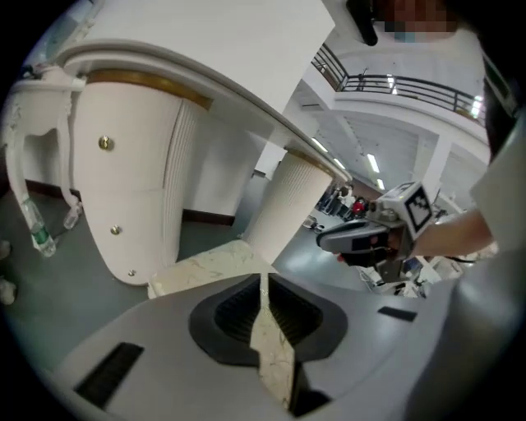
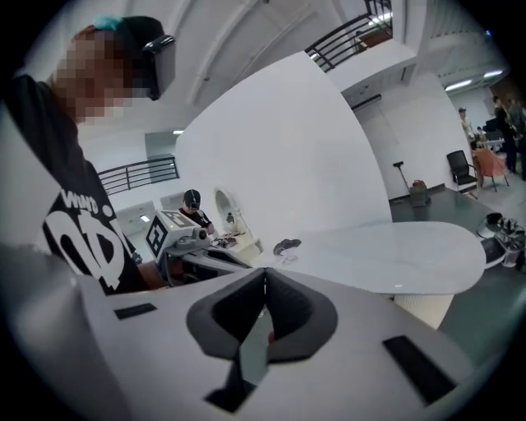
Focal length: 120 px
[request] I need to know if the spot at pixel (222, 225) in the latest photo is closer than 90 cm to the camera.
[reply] No.
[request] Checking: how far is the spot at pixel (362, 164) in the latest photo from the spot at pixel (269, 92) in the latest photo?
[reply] The spot at pixel (362, 164) in the latest photo and the spot at pixel (269, 92) in the latest photo are 89.8 cm apart.
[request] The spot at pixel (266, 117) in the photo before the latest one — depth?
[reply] The estimated depth of the spot at pixel (266, 117) in the photo before the latest one from the camera is 24.8 cm.
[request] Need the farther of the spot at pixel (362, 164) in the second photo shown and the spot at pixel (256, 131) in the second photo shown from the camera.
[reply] Between the spot at pixel (362, 164) in the second photo shown and the spot at pixel (256, 131) in the second photo shown, the object deeper in the scene is the spot at pixel (256, 131) in the second photo shown.
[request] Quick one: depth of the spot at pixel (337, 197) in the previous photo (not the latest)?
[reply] From the look of it, the spot at pixel (337, 197) in the previous photo (not the latest) is 479.3 cm from the camera.
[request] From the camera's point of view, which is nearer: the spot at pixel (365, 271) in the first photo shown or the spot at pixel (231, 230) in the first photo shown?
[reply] Of the spot at pixel (365, 271) in the first photo shown and the spot at pixel (231, 230) in the first photo shown, the shallower in depth is the spot at pixel (231, 230) in the first photo shown.
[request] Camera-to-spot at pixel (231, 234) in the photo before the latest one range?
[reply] In camera coordinates, the spot at pixel (231, 234) in the photo before the latest one has a depth of 96.5 cm.
